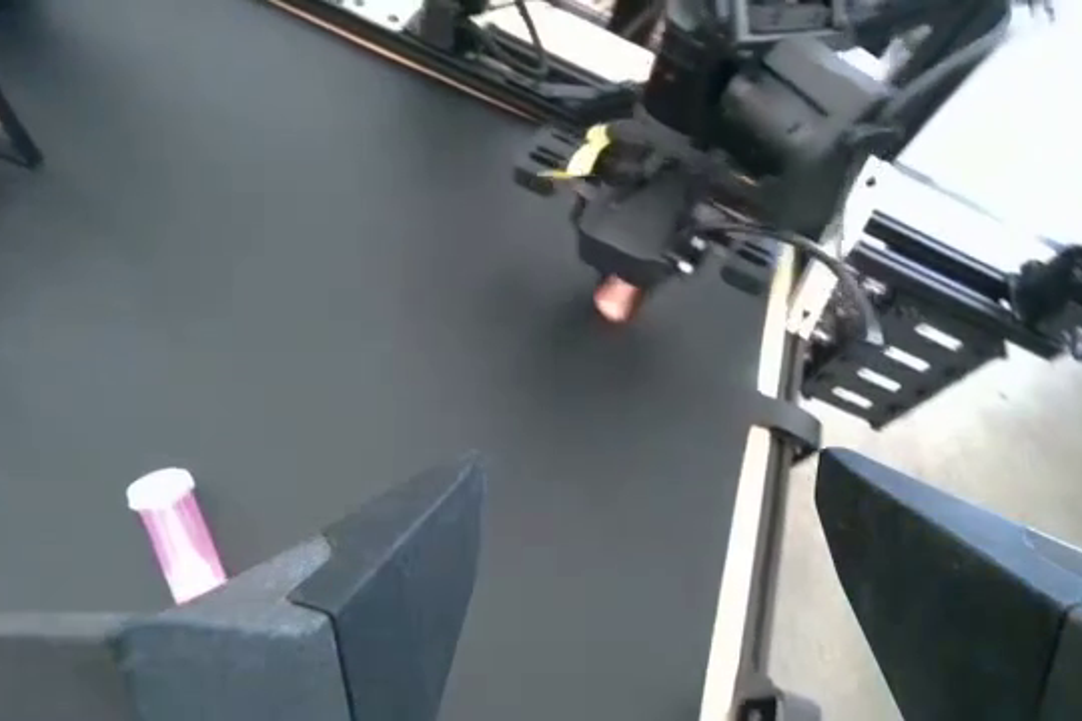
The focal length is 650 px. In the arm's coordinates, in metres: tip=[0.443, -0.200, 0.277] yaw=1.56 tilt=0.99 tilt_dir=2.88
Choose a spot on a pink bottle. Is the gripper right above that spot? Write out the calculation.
Pink bottle: at (159, 493)
Where the gripper would land: (419, 691)
Gap right in the picture ≈ -0.139 m
Gap up in the picture ≈ 0.077 m
Picture right, in the arm's axes = (cos(yaw), sin(yaw)) = (cos(1.56), sin(1.56)) = (0.011, 1.000)
Picture up, in the arm's axes = (-sin(yaw), cos(yaw)) = (-1.000, 0.011)
Move = gap right × picture right + gap up × picture up = -0.139 × (0.011, 1.000) + 0.077 × (-1.000, 0.011) = (-0.079, -0.138) m
Target = tip + move = (0.443, -0.200) + (-0.079, -0.138) = (0.364, -0.338) m
Distance to move = √((-0.079)² + (-0.138)²) = 0.159 m
Lined up (within 0.02 m)? 0.159 ≥ 0.02, so no
